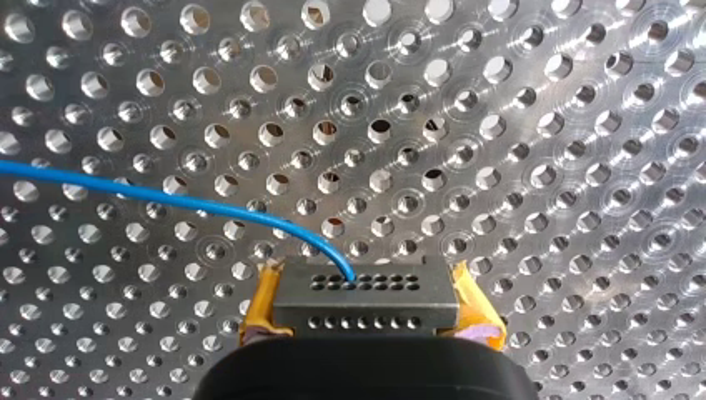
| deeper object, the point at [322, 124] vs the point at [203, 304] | The point at [203, 304] |
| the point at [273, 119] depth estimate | 18 centimeters |
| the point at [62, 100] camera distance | 18 centimeters |
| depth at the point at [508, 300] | 22 centimeters |
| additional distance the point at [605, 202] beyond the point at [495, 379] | 12 centimeters |
